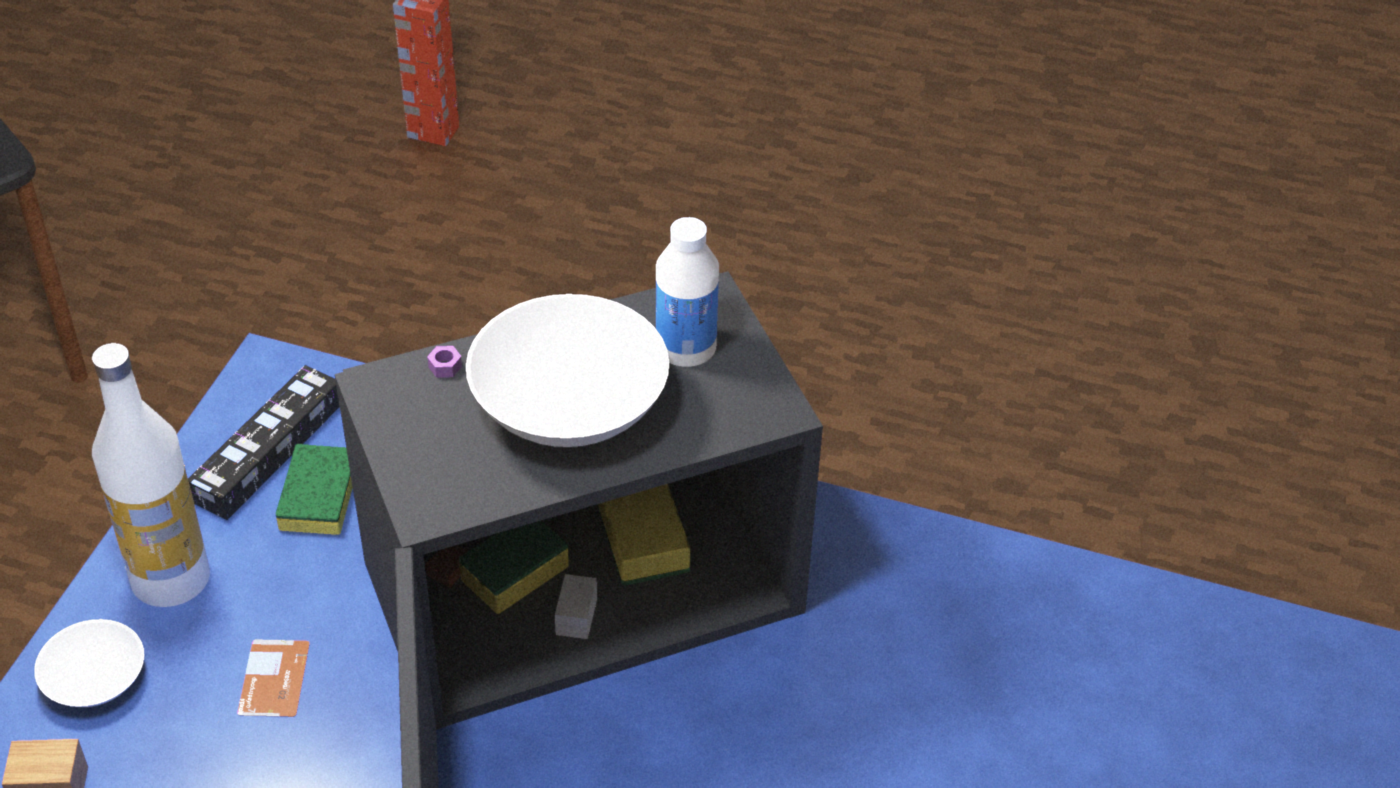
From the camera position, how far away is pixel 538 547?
189.7 cm

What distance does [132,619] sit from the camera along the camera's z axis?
1891 mm

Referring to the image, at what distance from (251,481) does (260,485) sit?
0.77 inches

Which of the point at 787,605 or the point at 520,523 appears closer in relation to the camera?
the point at 520,523

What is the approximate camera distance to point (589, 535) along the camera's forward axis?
1.953m

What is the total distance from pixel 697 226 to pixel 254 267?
203.6 cm

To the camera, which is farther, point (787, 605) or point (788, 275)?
point (788, 275)

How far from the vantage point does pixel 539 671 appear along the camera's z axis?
6.030 feet

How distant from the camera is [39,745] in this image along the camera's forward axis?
173.7 centimetres

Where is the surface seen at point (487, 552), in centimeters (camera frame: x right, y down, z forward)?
(-20.2, 15.1, 189.1)

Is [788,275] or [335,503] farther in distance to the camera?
[788,275]

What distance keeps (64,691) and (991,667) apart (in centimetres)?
86.0

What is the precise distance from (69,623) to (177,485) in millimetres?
197

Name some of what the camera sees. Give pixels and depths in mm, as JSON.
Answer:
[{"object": "bowl", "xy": [89, 663], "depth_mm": 1849}]

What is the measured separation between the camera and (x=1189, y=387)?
11.155 feet

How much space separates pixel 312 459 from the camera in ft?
6.574

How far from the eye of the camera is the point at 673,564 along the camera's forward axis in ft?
6.255

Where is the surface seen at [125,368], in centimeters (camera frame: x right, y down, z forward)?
(-49.6, -2.2, 171.3)
